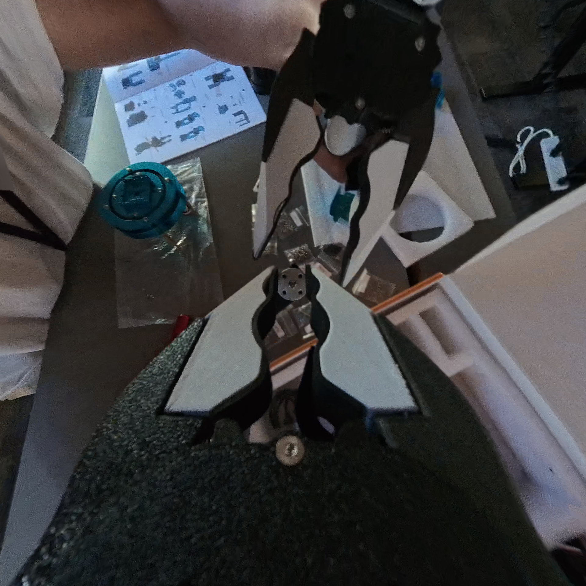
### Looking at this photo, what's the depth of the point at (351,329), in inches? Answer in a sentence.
Seen from the camera, the point at (351,329) lies at a depth of 3.5 in.

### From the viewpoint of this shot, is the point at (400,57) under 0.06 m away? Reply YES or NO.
NO.

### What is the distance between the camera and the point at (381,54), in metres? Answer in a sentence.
From the viewpoint of this photo, the point at (381,54) is 0.141 m away.

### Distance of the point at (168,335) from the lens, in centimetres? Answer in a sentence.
The point at (168,335) sits 38.0 cm from the camera.

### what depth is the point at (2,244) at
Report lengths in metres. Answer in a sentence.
The depth of the point at (2,244) is 0.350 m.

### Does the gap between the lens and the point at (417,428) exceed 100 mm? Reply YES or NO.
NO.

